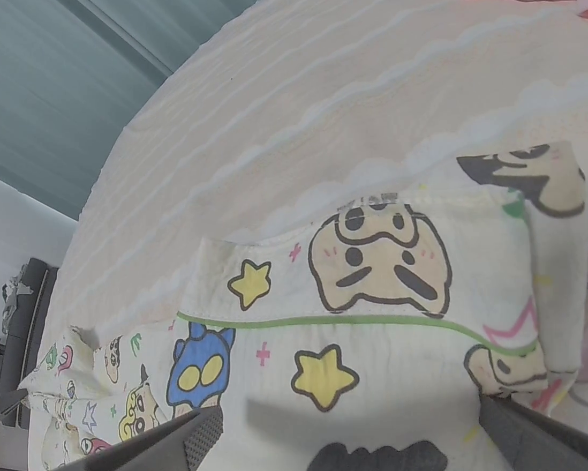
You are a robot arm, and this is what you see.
Q: camera to pixel (451,68) distance pls
A: 0.127 m
Q: Compute the depth of pixel (304,90) in camera coordinates.
A: 0.211 m
Q: How far off is pixel (397,96) from whoever took this picture?
A: 0.141 m
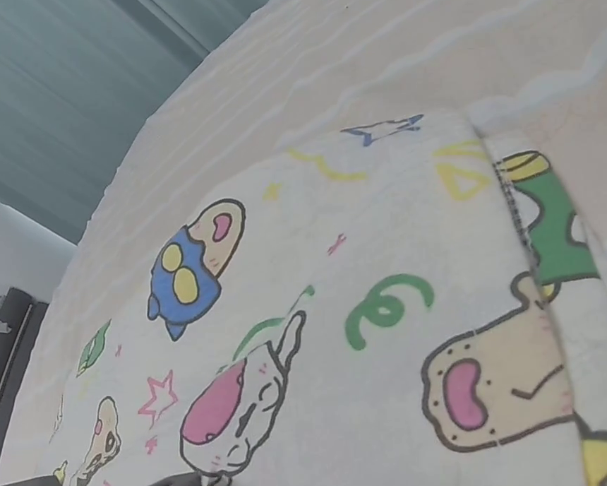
Q: camera to pixel (126,145) distance pls
A: 1.740 m
Q: Compute the depth of pixel (162,16) in camera coordinates.
A: 1.317 m
Q: How far off is pixel (229,157) from whoever took this picture?
A: 0.314 m
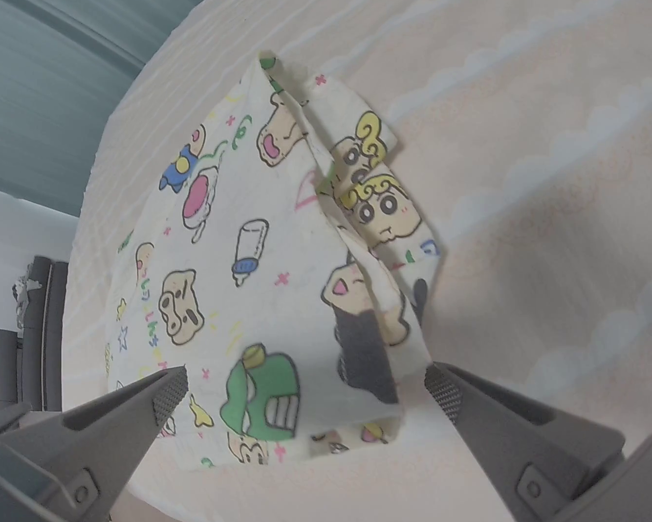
Q: camera to pixel (472,231) distance pls
A: 0.107 m
Q: Compute the depth of pixel (442,95) in camera coordinates.
A: 0.125 m
Q: How far off is pixel (444,421) from whoever took this picture?
A: 0.094 m
